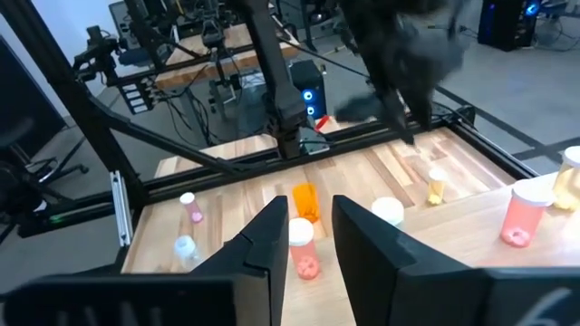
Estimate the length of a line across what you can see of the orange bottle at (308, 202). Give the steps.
True size ≈ 4.0 cm
Edges: (295, 205), (317, 201)
Size in pixels = sqrt((317 - 295)^2 + (205 - 201)^2) = 22 px
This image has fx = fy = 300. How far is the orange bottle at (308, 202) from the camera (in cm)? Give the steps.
Distance = focal length * true size / size in pixels = 300 * 4.0 / 22 = 54.5 cm
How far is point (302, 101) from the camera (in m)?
0.60
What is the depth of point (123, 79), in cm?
159.2
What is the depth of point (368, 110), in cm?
33.1
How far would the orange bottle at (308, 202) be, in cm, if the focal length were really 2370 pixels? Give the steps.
Distance = focal length * true size / size in pixels = 2370 * 4.0 / 22 = 430.9 cm
